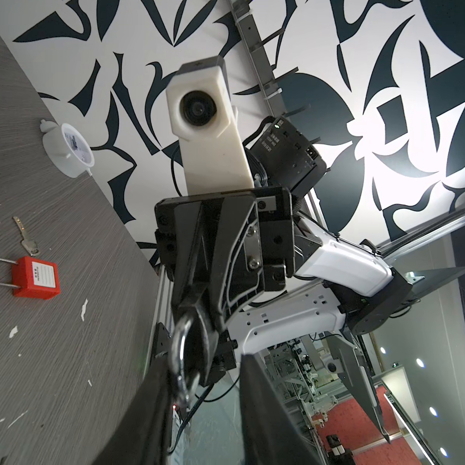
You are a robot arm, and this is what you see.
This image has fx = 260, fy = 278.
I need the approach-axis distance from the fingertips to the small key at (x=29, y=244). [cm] The small key at (x=29, y=244) is 23 centimeters ahead.
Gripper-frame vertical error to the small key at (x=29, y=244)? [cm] It's 8 centimeters down.
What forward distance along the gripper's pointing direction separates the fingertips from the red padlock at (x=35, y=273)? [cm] Looks like 18 centimeters.
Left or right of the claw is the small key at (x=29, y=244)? From what I can see, left.
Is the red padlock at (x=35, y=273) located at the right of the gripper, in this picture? No
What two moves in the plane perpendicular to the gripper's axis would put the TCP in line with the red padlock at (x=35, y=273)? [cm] Move 19 centimeters left and 9 centimeters down.
